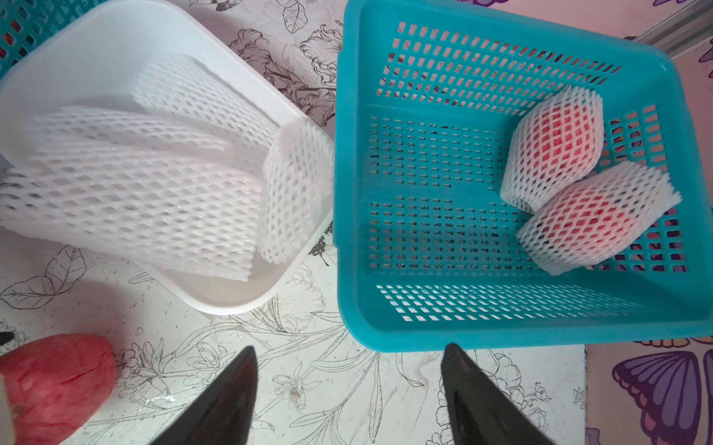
Q1. Estimate the sideways and vertical offset of the tub seen at (115, 38) from the gripper's line of sight.
(A) left 20 cm and up 12 cm
(B) left 20 cm and down 12 cm
(C) right 20 cm and up 12 cm
(D) right 20 cm and down 12 cm
A1. (A) left 20 cm and up 12 cm

Q2. if the hand moves 9 cm straight ahead, does it still fall short of the tub seen at (115, 38)
(A) No
(B) Yes
A2. (B) Yes

